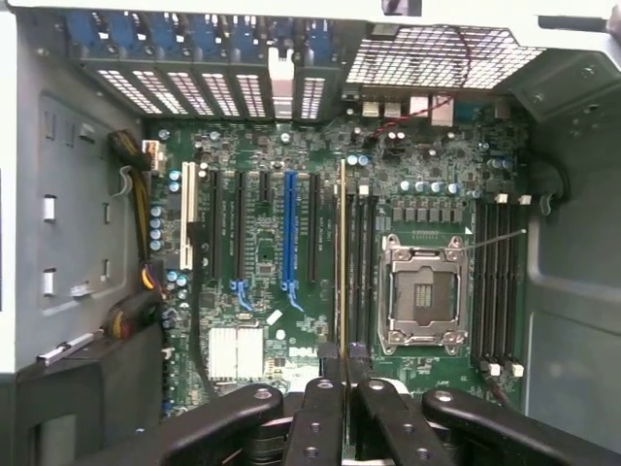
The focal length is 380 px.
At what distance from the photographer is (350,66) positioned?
0.26 meters

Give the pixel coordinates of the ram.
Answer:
(342,252)

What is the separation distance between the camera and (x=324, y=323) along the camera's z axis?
1.067 feet

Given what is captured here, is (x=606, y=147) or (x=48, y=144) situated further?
(x=606, y=147)

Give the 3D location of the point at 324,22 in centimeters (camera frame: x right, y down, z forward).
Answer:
(0.8, -11.1, 19.6)

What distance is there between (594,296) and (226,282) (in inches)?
10.78

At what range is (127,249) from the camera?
11.54 inches

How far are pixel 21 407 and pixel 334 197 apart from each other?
9.49 inches

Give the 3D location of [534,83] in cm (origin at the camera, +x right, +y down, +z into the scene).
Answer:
(15.3, -10.5, 25.7)

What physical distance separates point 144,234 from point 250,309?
0.11 meters

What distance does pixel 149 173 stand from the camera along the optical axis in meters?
0.31

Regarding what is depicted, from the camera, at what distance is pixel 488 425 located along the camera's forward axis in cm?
8.8

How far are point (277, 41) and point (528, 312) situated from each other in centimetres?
29.7

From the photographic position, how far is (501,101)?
30.4 centimetres

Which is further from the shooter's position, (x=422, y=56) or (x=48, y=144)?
(x=422, y=56)

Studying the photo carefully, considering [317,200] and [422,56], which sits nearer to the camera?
[422,56]

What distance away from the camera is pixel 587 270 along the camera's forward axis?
270 millimetres

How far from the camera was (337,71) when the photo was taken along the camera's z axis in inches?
8.57
